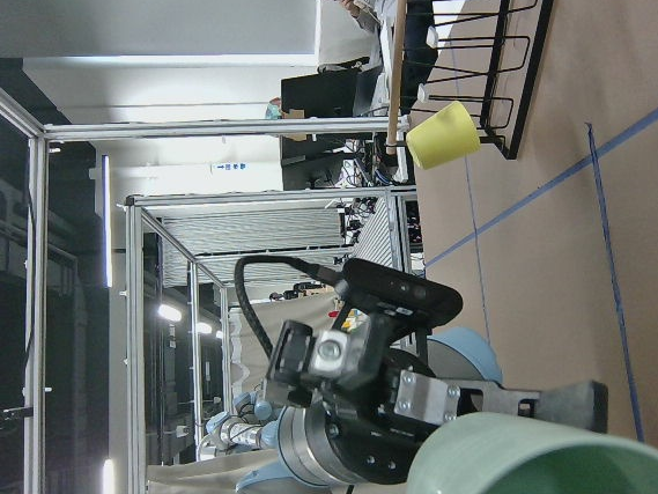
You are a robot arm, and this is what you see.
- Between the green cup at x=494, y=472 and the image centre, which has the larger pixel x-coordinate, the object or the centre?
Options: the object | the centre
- the object
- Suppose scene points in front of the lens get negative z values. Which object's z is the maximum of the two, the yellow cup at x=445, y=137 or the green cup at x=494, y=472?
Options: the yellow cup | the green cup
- the green cup
